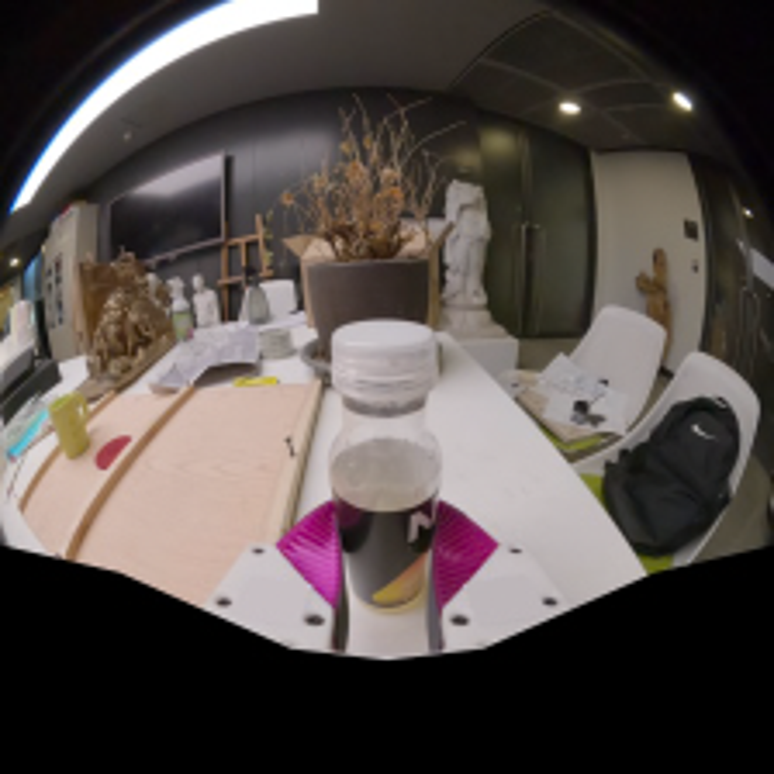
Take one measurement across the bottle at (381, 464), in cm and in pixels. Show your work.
Actual size ~ 4.0 cm
Opposite edges: (329, 464), (440, 464)
Size in the image = 440 - 329 = 111 px
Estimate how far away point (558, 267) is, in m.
2.877
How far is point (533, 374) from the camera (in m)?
1.189
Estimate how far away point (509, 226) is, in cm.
262.0
